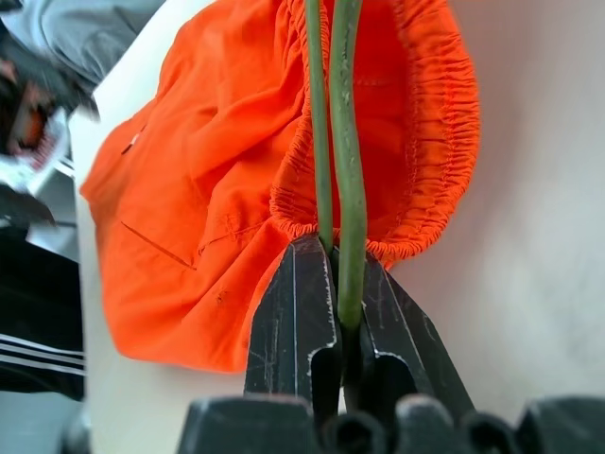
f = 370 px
Is the spot at pixel (20, 351) more remote from the camera than the spot at pixel (536, 59)? Reply YES or NO.
YES
Quick one: depth of the spot at pixel (423, 117), in centimeters? A rough figure will do.
12 cm
please estimate depth for the spot at pixel (553, 180)
Report lengths in centimeters. A rough figure will do.
13 cm
Is the gap between the camera and the spot at pixel (464, 100) smaller than 20 cm? Reply YES or NO.
YES
